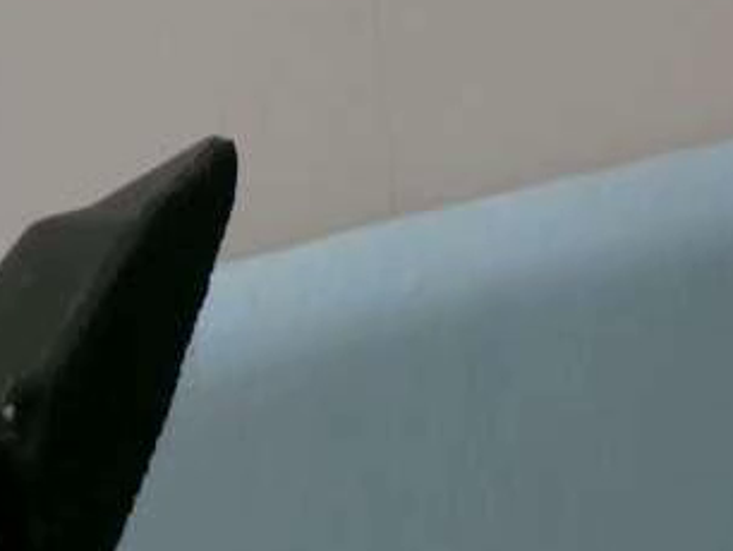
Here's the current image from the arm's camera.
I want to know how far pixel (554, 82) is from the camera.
60.8cm
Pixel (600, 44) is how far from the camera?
60.3cm
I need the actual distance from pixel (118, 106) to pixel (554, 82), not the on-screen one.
32.6cm
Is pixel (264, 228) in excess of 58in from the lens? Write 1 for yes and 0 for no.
0
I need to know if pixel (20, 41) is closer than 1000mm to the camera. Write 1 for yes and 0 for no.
1
